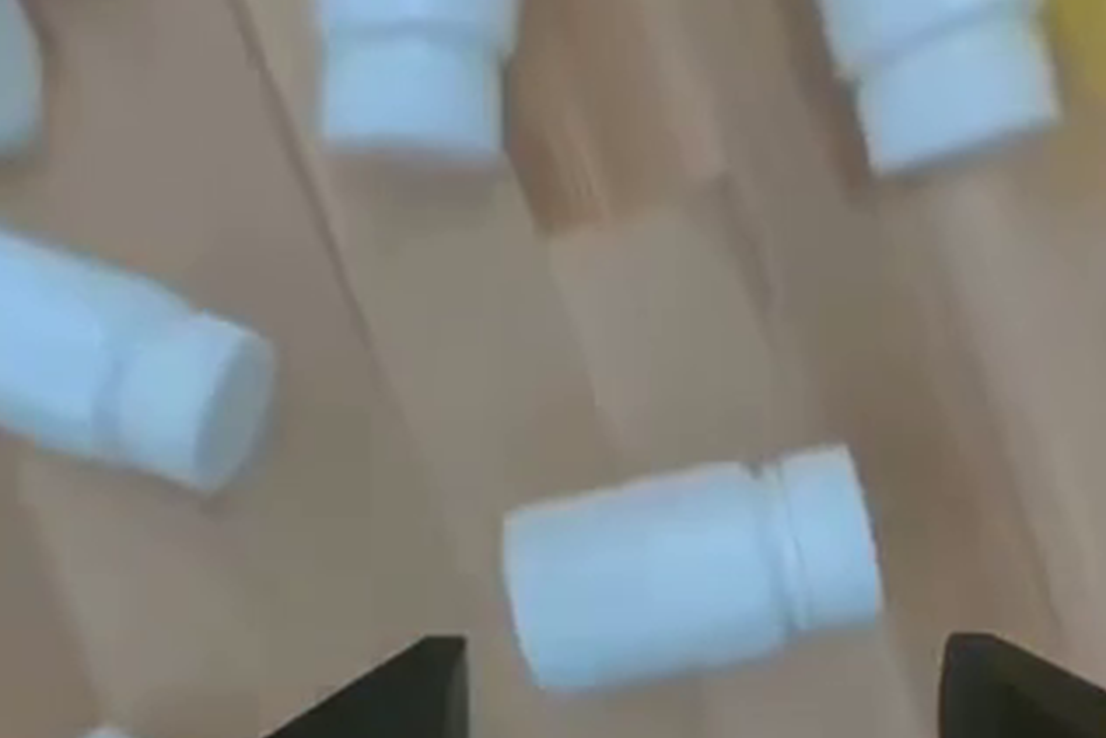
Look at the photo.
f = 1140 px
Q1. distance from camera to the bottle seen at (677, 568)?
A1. about 8.4 inches

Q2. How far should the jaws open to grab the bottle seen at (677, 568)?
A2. about 1.5 inches

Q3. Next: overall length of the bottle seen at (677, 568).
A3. about 2.7 inches

